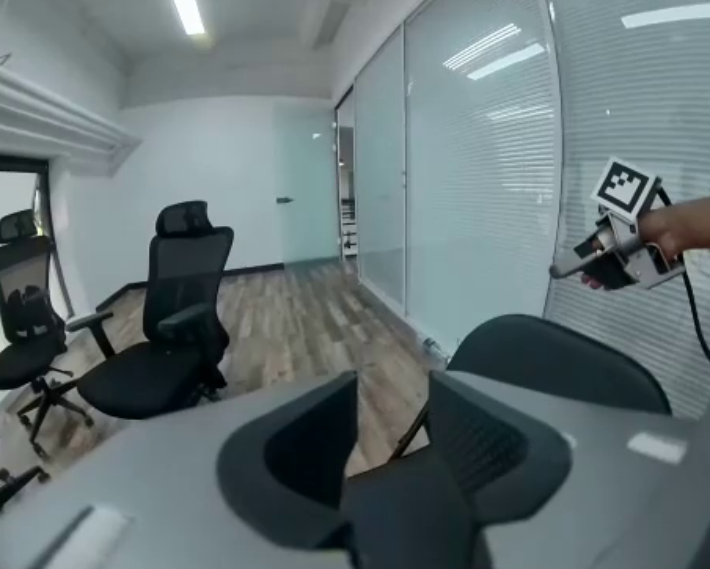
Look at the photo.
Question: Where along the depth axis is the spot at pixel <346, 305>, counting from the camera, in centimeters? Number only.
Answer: 224

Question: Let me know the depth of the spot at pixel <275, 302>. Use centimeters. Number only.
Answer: 236

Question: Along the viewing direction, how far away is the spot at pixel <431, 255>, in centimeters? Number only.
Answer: 140

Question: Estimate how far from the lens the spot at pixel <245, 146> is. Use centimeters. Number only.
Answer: 258

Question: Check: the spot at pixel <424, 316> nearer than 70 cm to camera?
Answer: no

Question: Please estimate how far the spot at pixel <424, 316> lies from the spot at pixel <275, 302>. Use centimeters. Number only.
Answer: 147

